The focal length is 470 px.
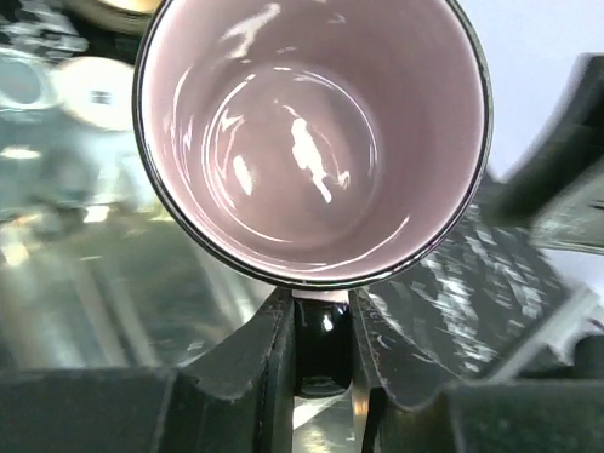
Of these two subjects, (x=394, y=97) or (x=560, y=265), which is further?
(x=560, y=265)

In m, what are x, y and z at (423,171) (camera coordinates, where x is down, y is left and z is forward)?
(-0.017, -0.037, 0.140)

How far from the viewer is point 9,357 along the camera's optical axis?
0.33 m

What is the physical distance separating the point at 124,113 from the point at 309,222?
260mm

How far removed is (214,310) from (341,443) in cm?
17.0

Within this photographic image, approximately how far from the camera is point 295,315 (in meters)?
0.12

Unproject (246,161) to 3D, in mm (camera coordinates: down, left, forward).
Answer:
(-20, 17, 150)

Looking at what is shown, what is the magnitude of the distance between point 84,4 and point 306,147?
1.363 ft

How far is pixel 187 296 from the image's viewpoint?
0.42 meters

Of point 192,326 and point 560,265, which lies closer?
point 192,326

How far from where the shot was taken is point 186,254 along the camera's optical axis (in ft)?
1.44

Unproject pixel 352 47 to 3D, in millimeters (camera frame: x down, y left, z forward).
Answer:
(-54, -15, 142)

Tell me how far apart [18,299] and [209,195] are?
0.936 feet

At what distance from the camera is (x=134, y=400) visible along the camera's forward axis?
33 mm

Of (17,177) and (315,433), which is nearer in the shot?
(17,177)

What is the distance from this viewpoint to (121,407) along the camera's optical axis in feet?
0.11

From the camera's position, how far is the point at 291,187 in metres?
0.15

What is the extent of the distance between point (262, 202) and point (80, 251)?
0.29 metres

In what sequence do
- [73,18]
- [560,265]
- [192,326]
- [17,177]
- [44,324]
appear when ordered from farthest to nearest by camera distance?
1. [560,265]
2. [73,18]
3. [192,326]
4. [44,324]
5. [17,177]

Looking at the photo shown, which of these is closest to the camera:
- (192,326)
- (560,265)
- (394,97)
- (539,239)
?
(394,97)

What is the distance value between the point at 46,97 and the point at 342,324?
0.28 metres

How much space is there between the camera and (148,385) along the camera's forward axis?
0.03m

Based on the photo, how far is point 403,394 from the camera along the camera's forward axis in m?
0.07
